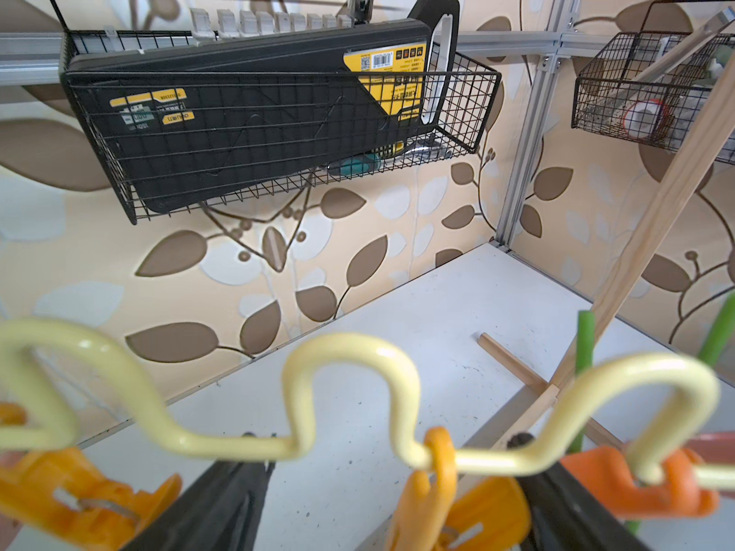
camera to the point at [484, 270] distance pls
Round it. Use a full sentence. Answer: Measured from the camera, the point at [484, 270] is 28 inches away.
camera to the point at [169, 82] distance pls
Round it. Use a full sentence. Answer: Measured from the camera, the point at [169, 82] is 8 inches away.
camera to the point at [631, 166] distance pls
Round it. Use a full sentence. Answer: Measured from the camera, the point at [631, 166] is 22 inches away.
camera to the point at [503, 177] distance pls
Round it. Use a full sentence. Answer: Measured from the camera, the point at [503, 177] is 29 inches away.
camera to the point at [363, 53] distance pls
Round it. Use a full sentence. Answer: Measured from the camera, the point at [363, 53] is 9 inches away.
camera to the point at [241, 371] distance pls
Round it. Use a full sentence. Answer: Measured from the camera, the point at [241, 371] is 21 inches away.
